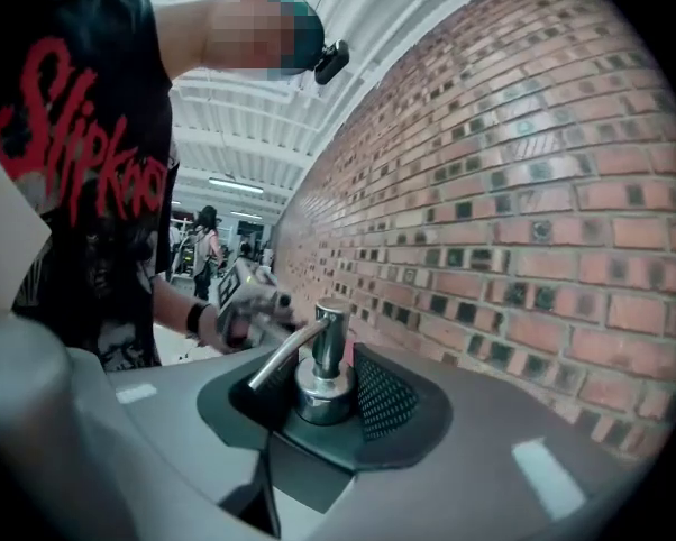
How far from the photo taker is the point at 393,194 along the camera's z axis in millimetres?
586

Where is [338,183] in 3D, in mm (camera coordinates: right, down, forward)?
(7, -599, 1089)

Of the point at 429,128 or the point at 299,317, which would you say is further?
the point at 299,317

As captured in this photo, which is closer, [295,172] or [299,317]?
[299,317]

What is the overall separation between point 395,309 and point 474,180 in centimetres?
42.1

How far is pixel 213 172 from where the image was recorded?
9.901ft

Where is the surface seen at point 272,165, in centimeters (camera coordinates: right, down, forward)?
(-129.2, -207.7, 289.0)

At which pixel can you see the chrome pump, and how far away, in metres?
(325,367), 0.095 metres

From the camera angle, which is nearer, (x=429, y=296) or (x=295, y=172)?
(x=429, y=296)

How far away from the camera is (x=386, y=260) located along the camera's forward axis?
0.591 m

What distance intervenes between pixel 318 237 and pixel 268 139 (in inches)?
82.80

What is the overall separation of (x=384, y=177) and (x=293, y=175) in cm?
325.3

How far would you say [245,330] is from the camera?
0.193 meters

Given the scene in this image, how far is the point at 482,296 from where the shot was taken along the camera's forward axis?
300 mm

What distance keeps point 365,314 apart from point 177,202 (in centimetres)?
566.3

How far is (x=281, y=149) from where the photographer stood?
2.271 metres

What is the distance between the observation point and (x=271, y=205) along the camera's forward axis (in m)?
3.940

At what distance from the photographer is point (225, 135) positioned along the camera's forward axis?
1868mm
